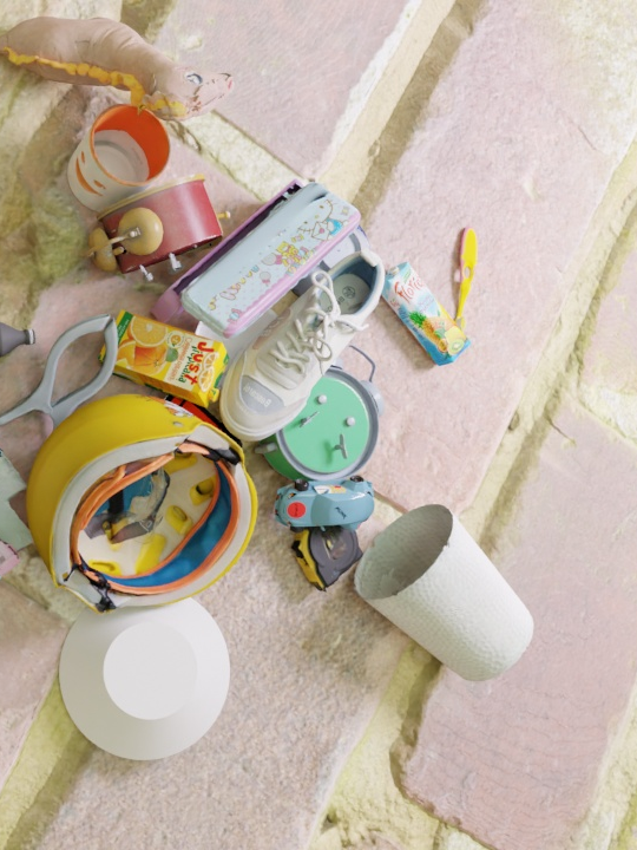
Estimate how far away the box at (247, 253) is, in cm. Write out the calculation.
Opposite edges: (186, 327), (334, 193)
Real size ≈ 20.6 cm
Apparent size = √((334 − 186)² + (327 − 193)²) = 200 px
Focal length ≈ 1080 px
Depth = focal length × real size ÷ apparent size = 1080 × 20.6 ÷ 200 = 111.2 cm
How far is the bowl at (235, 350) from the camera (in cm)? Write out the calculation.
Opposite edges: (277, 313), (215, 393)
Real size ≈ 10.9 cm
Apparent size = √((277 − 215)² + (393 − 313)²) = 101 px
Depth = focal length × real size ÷ apparent size = 1080 × 10.9 ÷ 101 = 116.6 cm
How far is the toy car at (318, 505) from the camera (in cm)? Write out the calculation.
Opposite edges: (274, 508), (374, 501)
Real size ≈ 10.4 cm
Apparent size = √((374 − 274)² + (508 − 501)²) = 100 px
Depth = focal length × real size ÷ apparent size = 1080 × 10.4 ÷ 100 = 112.3 cm
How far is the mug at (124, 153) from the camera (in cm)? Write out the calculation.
Opposite edges: (157, 117), (79, 203)
Real size ≈ 11.7 cm
Apparent size = √((157 − 79)² + (203 − 117)²) = 116 px
Depth = focal length × real size ÷ apparent size = 1080 × 11.7 ÷ 116 = 108.9 cm
